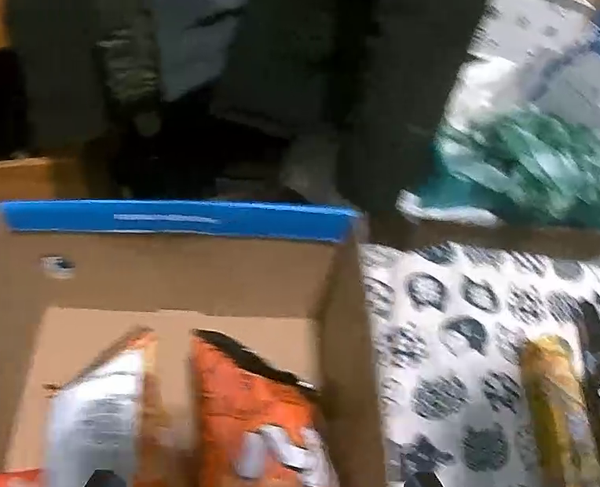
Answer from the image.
Question: Find the distance between the silver-backed bag at column 100, row 426 and the orange bag at column 265, row 450. Reply in plain English.
Answer: Best guess: 0.081m.

Question: Is the cat-print tablecloth at column 462, row 371 further back in the scene than the silver-backed bag at column 100, row 426?
Answer: Yes.

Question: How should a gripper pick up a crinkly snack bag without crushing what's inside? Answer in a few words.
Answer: Pinch its edge gently

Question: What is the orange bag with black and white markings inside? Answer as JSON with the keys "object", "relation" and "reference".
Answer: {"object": "orange bag", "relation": "in", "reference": "cardboard box"}

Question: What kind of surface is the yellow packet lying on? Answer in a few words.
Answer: White cloth with dark animal prints

